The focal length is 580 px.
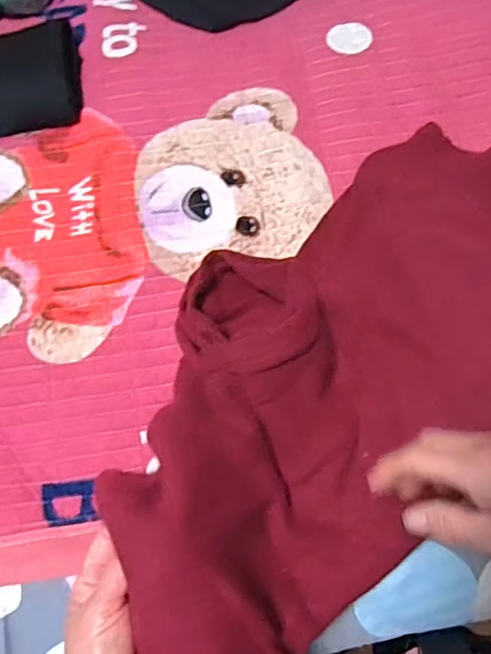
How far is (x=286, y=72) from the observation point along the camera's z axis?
0.56 meters

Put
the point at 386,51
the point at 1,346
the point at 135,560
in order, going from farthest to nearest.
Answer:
the point at 386,51 > the point at 1,346 > the point at 135,560

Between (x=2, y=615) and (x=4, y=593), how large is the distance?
0.050ft

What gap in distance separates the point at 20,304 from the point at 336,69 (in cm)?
36.8

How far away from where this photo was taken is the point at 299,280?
0.44m

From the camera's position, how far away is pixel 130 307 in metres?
0.51

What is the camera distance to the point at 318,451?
0.43m

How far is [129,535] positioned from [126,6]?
531 millimetres

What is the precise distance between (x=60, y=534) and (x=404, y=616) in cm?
27.6

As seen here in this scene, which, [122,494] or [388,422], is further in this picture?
[388,422]

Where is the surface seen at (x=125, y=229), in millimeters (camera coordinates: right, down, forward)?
(-105, -87, 524)

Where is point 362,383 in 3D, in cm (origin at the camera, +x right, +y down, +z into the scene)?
(8.9, 4.3, 43.9)

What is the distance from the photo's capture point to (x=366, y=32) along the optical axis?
56.8cm

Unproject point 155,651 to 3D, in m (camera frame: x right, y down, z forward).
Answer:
(-0.050, 0.184, 0.341)

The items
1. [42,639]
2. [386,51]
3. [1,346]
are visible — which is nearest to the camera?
[42,639]

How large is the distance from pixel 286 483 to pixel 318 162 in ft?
0.96

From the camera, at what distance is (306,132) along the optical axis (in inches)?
21.48

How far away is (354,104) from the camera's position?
55.1 cm

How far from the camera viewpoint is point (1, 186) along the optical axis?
54.3 centimetres

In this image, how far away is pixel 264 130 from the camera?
54.7cm

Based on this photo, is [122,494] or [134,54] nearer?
[122,494]

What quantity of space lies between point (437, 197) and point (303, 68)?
20.8cm

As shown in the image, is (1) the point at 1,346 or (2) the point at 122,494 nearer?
(2) the point at 122,494
